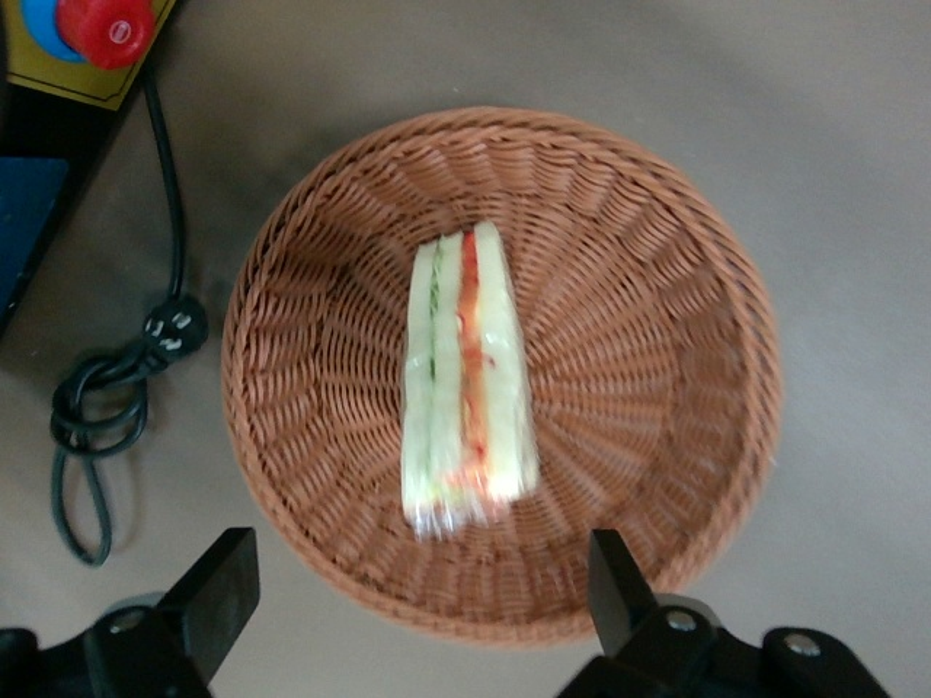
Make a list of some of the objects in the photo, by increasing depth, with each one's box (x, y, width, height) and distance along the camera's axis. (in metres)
wrapped sandwich: [401, 222, 137, 316]; 0.233 m
brown wicker basket: [223, 108, 557, 538]; 0.317 m

